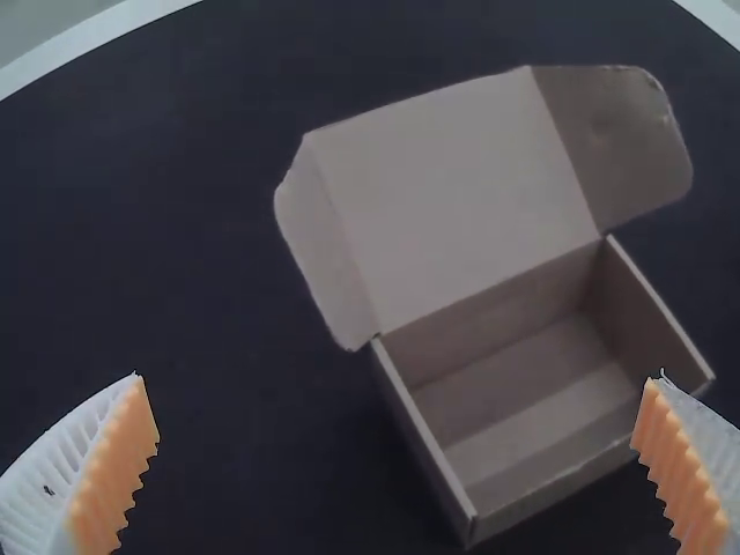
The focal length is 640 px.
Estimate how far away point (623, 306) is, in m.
0.414
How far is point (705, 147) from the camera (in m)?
0.577
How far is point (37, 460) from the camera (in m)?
0.101
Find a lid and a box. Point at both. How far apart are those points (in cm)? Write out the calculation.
Lid: pixel (414, 202), depth ≈ 37.7 cm
Box: pixel (445, 216), depth ≈ 38.1 cm
Gap across the image ≈ 2.0 cm
Depth gap = 38.1 - 37.7 = 0.4 cm
Total distance = √(gap across the image² + depth gap²) = √(2.0² + 0.4²) = 2.0 cm
